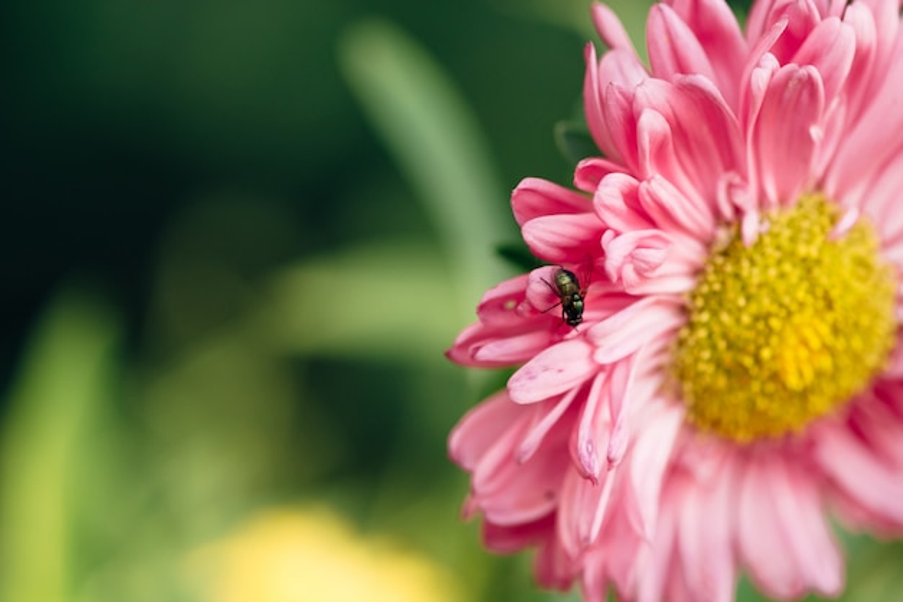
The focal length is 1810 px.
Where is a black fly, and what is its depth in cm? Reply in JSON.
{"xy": [567, 296], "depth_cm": 13.2}
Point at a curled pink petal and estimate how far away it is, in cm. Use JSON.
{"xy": [553, 371], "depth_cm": 13.4}
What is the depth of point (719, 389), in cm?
15.5
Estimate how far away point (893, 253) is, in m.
0.16
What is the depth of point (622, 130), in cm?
13.2
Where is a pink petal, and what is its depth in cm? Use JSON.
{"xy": [788, 133], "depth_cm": 14.3}
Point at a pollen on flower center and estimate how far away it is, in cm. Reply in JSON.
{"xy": [783, 325], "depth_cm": 15.2}
